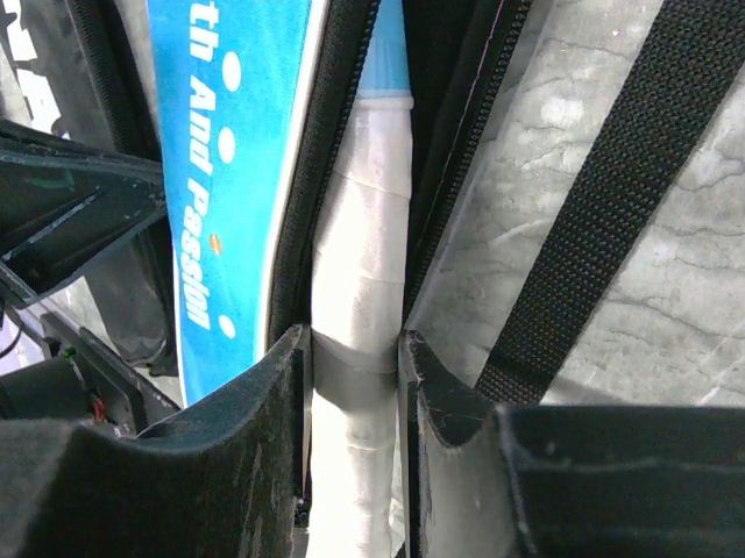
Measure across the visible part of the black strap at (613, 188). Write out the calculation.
Actual size ≈ 1.8 cm
Opposite edges: (581, 170), (653, 211)
Size in pixels = √((653 − 581)² + (211 − 170)²) = 83 px
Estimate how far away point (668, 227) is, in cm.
11.1
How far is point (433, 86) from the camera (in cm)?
13.3
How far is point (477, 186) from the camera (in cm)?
14.0
